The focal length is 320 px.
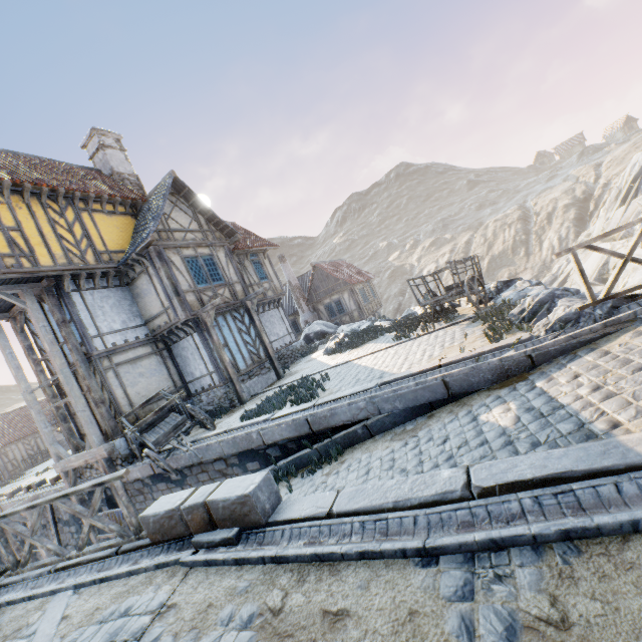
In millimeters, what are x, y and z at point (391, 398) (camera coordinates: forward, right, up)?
(6387, 1407, -1547)

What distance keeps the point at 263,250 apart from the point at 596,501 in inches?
746

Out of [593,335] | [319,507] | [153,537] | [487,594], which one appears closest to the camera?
[487,594]

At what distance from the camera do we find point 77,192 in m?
12.0

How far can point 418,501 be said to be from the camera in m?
2.93

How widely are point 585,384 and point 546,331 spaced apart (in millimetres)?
1589

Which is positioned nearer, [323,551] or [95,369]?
[323,551]

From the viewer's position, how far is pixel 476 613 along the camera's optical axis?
77.1 inches

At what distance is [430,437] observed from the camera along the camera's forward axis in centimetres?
530

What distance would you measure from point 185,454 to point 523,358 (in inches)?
347

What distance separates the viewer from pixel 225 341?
13.6m

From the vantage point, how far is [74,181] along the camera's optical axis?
12859 mm

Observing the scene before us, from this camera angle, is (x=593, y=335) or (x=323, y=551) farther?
(x=593, y=335)

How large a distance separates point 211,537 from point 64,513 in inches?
544

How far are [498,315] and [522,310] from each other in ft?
2.58

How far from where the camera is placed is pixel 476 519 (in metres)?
2.57

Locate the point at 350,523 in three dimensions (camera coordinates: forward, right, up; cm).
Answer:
(311, 29, -196)

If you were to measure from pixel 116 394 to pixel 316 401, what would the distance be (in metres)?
8.03

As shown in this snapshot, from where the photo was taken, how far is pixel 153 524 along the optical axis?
4309 millimetres

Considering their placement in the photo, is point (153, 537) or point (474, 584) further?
point (153, 537)

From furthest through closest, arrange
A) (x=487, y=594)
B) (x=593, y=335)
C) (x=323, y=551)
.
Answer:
(x=593, y=335)
(x=323, y=551)
(x=487, y=594)

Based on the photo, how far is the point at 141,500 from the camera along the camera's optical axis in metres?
10.9

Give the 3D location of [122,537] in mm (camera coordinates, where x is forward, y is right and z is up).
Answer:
(4723, -2915, -3180)
